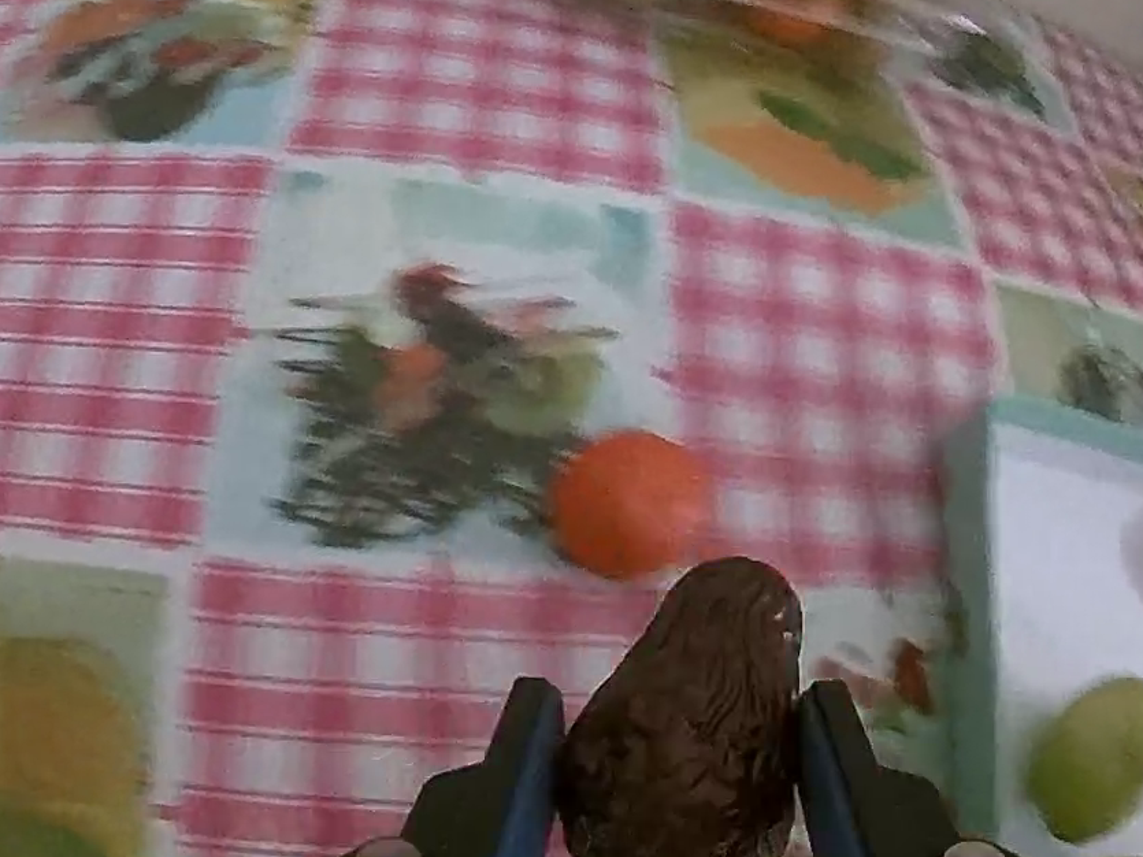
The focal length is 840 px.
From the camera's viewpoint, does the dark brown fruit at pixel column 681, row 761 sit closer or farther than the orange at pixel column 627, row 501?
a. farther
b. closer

b

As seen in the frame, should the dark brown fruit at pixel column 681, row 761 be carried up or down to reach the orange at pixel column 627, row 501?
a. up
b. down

a

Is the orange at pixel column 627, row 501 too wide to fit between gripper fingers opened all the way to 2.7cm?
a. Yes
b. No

a

